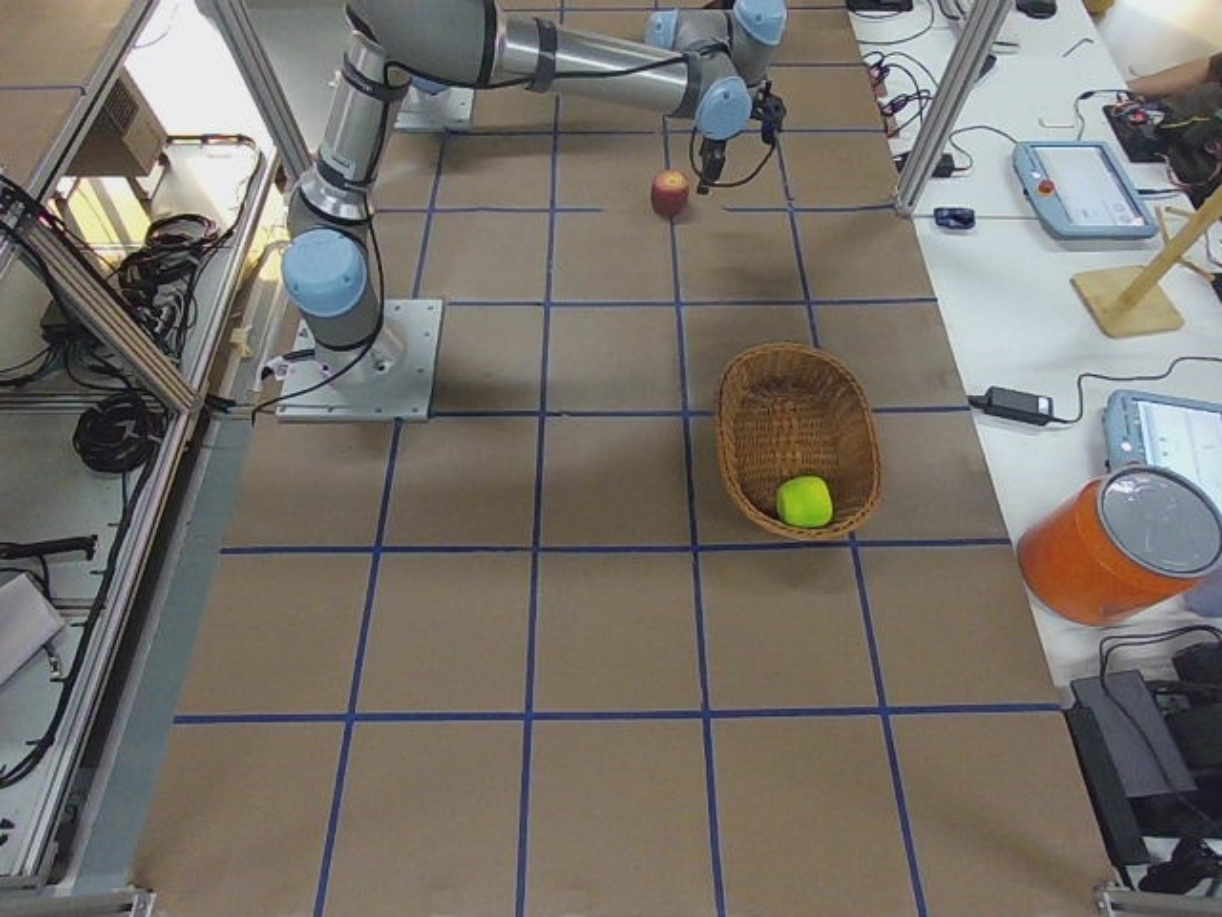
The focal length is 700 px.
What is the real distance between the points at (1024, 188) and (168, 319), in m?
2.304
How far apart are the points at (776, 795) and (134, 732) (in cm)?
159.6
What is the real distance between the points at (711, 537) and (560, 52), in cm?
68.6
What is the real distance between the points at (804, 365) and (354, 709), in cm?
86.1
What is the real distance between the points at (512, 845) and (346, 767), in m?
0.240
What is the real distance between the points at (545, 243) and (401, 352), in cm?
37.7
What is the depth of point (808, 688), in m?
0.959
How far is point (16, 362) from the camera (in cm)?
205.1
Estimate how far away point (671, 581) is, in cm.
103.7
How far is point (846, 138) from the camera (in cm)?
152.8
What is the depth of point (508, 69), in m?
0.819
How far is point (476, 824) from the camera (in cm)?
88.6
